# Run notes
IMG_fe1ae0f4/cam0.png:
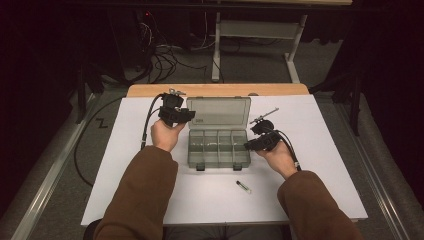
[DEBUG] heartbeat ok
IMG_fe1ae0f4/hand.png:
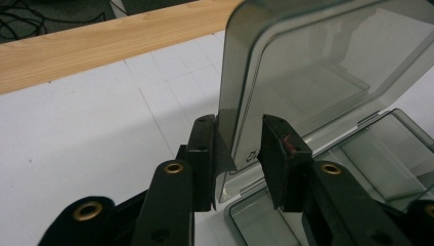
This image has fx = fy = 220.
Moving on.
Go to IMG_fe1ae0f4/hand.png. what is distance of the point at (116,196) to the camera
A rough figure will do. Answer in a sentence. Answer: The estimated depth of the point at (116,196) from the camera is 8 in.
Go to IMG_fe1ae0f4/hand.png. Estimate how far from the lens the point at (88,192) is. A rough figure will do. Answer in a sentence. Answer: The z-distance from the camera to the point at (88,192) is 8 in.
